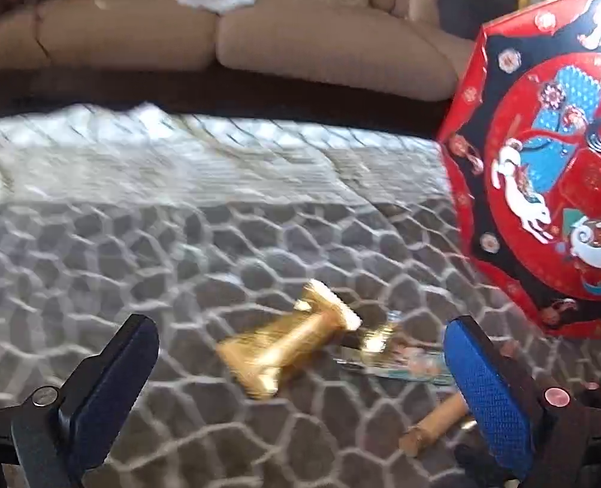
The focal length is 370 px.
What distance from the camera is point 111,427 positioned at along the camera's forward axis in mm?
78

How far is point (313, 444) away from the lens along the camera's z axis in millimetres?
183

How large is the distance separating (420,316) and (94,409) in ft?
0.76

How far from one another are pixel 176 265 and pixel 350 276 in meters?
0.13

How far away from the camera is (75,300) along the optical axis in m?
0.21

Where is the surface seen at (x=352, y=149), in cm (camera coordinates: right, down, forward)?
(5.7, -10.2, 39.3)

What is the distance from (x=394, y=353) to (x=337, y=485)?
0.09 meters

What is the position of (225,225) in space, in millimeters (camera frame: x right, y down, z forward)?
(-58, -14, 282)

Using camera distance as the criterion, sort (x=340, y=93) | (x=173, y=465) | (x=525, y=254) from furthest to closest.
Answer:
1. (x=340, y=93)
2. (x=525, y=254)
3. (x=173, y=465)

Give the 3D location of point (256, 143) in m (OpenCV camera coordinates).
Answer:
(-0.045, -0.102, 0.366)

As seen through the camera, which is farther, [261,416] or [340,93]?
[340,93]

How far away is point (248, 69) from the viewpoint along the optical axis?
0.78m

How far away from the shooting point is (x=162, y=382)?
7.50 inches

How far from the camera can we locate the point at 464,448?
185 mm

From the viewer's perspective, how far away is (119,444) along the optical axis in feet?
0.52

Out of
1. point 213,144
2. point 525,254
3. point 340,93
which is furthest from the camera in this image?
point 340,93

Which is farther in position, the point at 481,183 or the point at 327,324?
the point at 481,183

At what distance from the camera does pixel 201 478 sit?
15.8 centimetres

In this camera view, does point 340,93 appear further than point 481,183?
Yes

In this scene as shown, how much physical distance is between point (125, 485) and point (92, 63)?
847 mm

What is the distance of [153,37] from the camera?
2.251 ft

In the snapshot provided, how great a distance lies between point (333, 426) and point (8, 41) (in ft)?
3.31

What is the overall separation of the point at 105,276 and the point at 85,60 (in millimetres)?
713
